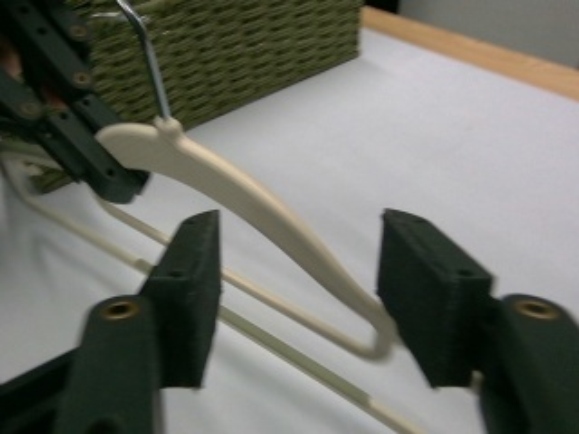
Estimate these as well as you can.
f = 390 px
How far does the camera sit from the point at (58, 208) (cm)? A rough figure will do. 32 centimeters
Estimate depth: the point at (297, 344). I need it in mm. 224 millimeters
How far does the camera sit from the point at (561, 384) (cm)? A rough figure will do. 5 centimeters
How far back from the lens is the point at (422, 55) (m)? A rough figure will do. 0.45 meters
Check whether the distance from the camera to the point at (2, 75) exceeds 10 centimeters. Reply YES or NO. YES
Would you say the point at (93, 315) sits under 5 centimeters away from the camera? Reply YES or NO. NO
